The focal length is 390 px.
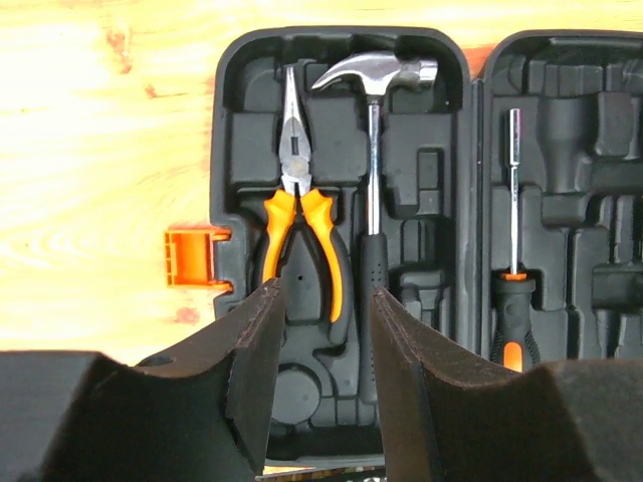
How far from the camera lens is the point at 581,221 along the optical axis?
25.4 centimetres

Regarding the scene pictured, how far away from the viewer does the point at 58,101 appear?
23.5 centimetres

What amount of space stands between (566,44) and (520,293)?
15.0 cm

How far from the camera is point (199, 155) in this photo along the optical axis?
0.244 meters

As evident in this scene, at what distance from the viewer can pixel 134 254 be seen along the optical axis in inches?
9.68

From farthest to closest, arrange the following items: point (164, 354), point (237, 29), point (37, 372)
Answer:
1. point (237, 29)
2. point (164, 354)
3. point (37, 372)

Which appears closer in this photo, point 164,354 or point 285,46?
point 164,354

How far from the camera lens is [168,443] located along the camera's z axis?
0.171 ft

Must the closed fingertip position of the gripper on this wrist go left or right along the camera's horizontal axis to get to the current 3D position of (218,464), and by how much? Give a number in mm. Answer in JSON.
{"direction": "left", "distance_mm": 19}

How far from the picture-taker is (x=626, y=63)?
9.64 inches

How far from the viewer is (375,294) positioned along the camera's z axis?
0.133 metres

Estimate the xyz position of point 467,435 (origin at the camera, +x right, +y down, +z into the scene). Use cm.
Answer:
(1.9, 2.6, 5.2)

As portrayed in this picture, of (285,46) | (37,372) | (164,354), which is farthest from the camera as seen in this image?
(285,46)

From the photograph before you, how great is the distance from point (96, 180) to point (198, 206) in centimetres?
6.4

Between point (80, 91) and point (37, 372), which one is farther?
point (80, 91)

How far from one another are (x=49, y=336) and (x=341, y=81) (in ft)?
0.789

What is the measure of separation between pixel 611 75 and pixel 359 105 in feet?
0.551

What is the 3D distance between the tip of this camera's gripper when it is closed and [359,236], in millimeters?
97

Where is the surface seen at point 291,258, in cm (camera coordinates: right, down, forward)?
(-2.1, 0.8, 23.5)

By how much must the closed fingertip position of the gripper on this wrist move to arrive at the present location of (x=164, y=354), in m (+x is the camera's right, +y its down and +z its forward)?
(-0.032, 0.004, -0.070)

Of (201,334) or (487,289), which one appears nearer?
(201,334)

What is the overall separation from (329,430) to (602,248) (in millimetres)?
206

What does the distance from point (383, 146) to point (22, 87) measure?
219mm

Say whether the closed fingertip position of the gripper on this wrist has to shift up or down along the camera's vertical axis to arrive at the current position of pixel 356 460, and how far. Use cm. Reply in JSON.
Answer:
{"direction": "down", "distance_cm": 10.8}

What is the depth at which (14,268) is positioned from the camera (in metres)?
0.241

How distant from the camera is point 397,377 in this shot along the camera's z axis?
8.6cm

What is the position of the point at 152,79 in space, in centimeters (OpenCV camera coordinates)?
(-10.7, -10.1, 23.8)
